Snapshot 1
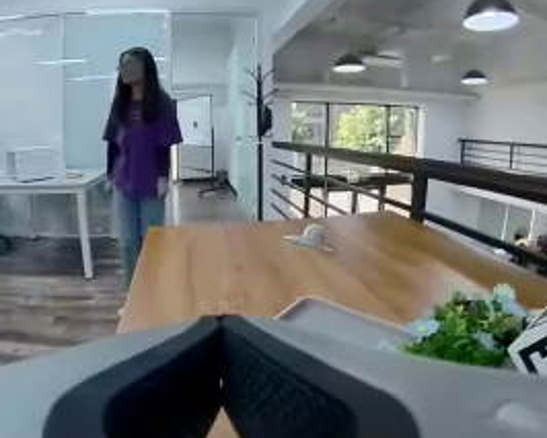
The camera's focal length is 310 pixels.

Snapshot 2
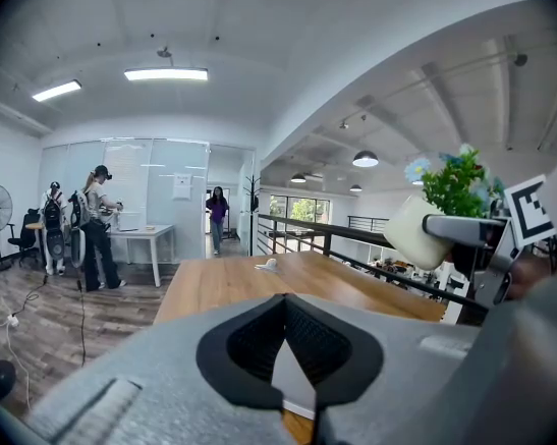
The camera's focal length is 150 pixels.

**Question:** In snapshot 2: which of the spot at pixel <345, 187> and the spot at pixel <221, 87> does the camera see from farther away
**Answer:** the spot at pixel <345, 187>

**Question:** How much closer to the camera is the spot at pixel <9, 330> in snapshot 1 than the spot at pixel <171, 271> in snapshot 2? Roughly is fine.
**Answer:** 89 centimetres

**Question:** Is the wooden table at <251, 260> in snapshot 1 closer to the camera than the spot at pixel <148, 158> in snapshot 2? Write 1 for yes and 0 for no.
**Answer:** 1

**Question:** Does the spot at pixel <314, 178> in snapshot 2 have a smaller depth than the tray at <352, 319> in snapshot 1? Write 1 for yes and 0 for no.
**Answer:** 0

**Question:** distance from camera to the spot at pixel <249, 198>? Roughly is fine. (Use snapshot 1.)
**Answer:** 390 centimetres

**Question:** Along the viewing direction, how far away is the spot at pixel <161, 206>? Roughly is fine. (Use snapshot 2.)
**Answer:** 248 centimetres

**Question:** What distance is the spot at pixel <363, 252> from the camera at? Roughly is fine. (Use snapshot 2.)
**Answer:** 760 centimetres

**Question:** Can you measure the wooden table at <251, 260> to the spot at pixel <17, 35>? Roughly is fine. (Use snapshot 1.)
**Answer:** 343 centimetres

